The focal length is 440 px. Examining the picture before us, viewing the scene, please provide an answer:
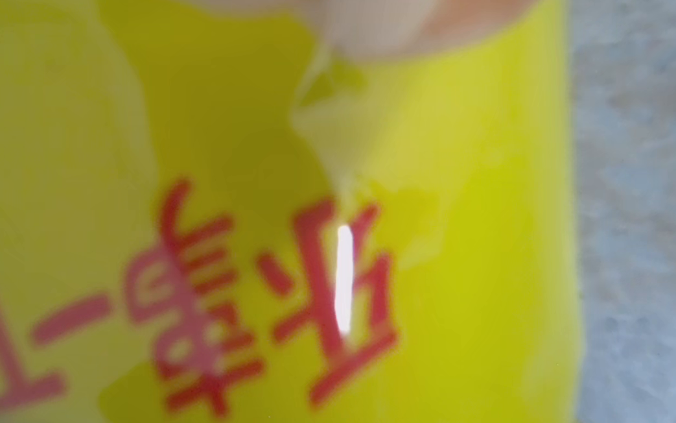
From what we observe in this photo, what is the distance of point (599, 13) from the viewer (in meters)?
0.078

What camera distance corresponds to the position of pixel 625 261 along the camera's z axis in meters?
0.085

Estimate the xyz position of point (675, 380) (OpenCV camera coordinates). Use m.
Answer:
(0.059, 0.028, 0.088)

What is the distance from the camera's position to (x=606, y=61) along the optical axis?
0.261ft

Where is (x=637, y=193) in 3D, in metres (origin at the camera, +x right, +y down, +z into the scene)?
(0.050, -0.003, 0.083)

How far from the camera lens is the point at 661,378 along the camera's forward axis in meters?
0.088

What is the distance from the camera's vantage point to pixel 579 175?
3.31 inches

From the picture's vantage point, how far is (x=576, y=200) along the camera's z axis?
0.278 feet

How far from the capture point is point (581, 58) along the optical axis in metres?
0.081

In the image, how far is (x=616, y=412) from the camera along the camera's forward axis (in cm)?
9.0

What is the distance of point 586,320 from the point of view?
8.9 centimetres
